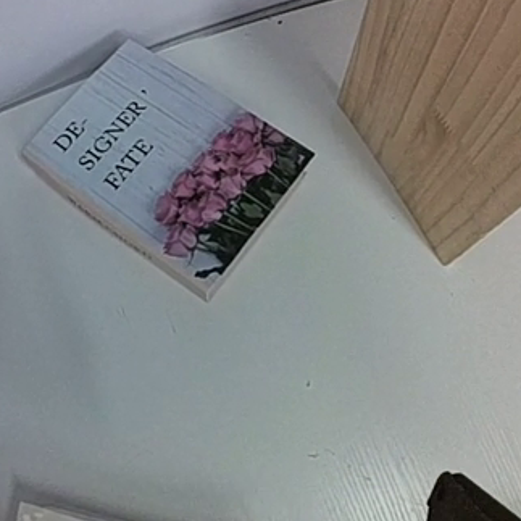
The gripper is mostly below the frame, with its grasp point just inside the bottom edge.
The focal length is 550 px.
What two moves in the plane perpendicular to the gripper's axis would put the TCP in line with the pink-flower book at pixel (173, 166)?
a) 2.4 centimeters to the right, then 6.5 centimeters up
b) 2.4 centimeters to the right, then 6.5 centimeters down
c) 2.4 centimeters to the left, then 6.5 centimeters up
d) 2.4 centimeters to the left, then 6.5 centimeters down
d)

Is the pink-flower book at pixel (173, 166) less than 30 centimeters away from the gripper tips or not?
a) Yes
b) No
b)

